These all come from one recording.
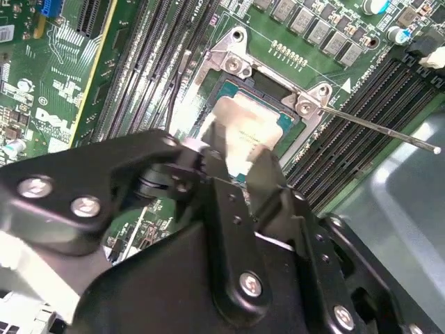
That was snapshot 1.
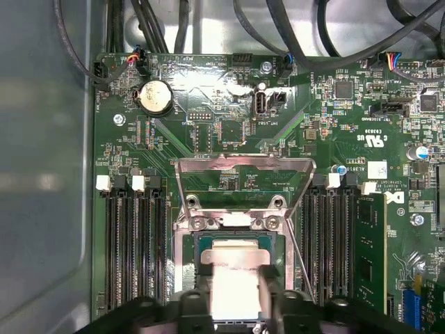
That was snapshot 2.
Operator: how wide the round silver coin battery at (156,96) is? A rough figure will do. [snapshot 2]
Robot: 24 millimeters
